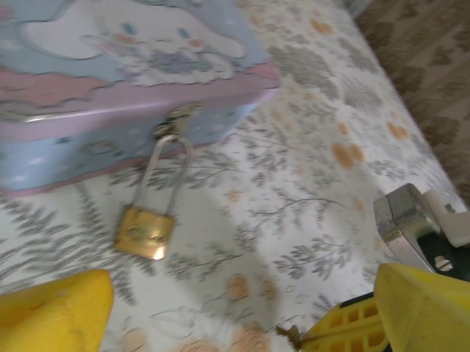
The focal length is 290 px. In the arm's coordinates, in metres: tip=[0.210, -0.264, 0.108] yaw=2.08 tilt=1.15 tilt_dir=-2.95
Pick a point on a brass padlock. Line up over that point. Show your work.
Brass padlock: at (144, 232)
Where the gripper would land: (147, 317)
Error right in the image ~ -0.016 m
Error up in the image ~ 0.040 m
Image right, in the arm's axes = (cos(yaw), sin(yaw)) = (cos(2.08), sin(2.08)) = (-0.487, 0.873)
Image up, in the arm's axes = (-sin(yaw), cos(yaw)) = (-0.873, -0.487)
Move = error right * image right + error up * image up = -0.016 * (-0.487, 0.873) + 0.040 * (-0.873, -0.487) = (-0.027, -0.033) m
Target = tip + move = (0.210, -0.264) + (-0.027, -0.033) = (0.183, -0.297) m
Distance to move = sqrt((-0.027)**2 + (-0.033)**2) = 0.043 m
Lined up already (within 0.02 m)? 0.043 >= 0.02, so no
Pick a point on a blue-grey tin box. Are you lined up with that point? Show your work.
Blue-grey tin box: at (109, 81)
Where the gripper would land: (147, 317)
Error right in the image ~ -0.058 m
Error up in the image ~ 0.079 m
Image right, in the arm's axes = (cos(yaw), sin(yaw)) = (cos(2.08), sin(2.08)) = (-0.487, 0.873)
Image up, in the arm's axes = (-sin(yaw), cos(yaw)) = (-0.873, -0.487)
Move = error right * image right + error up * image up = -0.058 * (-0.487, 0.873) + 0.079 * (-0.873, -0.487) = (-0.041, -0.089) m
Target = tip + move = (0.210, -0.264) + (-0.041, -0.089) = (0.169, -0.353) m
Distance to move = sqrt((-0.041)**2 + (-0.089)**2) = 0.098 m
Lined up (within 0.02 m)? 0.098 >= 0.02, so no
